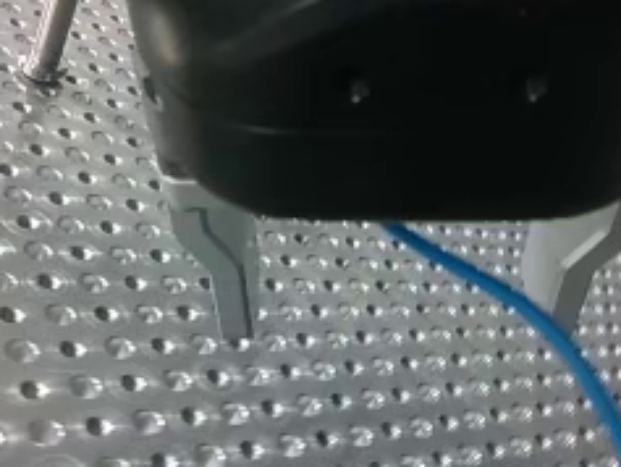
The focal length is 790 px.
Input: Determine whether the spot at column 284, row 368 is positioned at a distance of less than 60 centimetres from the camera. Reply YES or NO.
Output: YES.
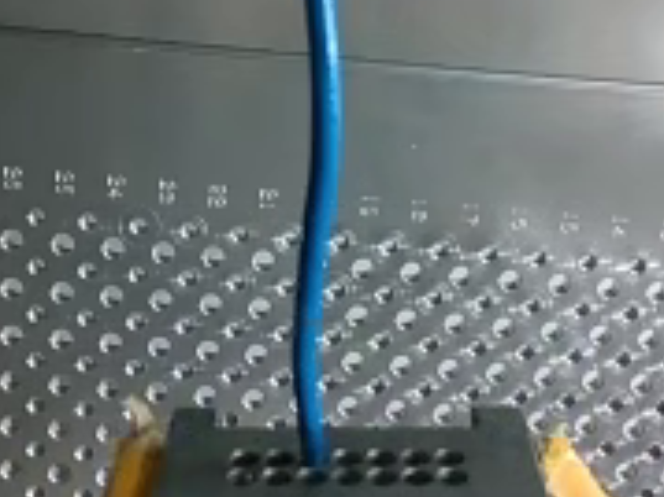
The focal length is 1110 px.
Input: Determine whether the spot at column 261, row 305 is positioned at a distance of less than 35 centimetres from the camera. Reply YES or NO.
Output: NO.
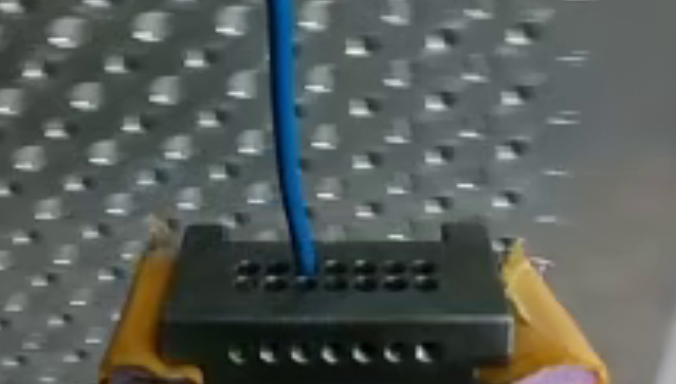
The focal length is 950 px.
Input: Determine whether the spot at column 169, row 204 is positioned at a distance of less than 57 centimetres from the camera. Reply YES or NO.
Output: YES.
